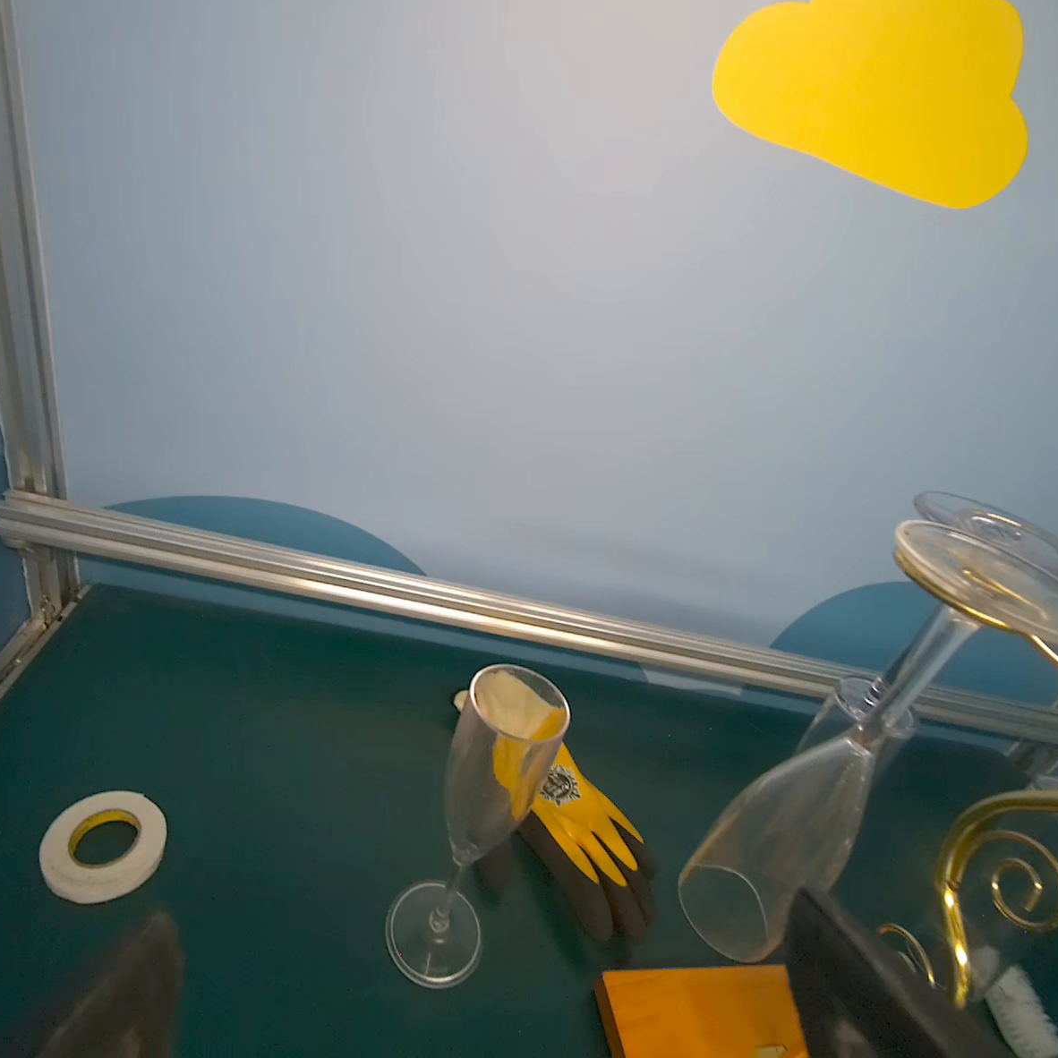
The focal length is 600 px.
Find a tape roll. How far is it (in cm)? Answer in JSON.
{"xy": [87, 884], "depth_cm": 37.8}
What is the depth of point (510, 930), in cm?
43.4
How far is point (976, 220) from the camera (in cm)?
47.3
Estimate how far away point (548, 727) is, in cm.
31.9
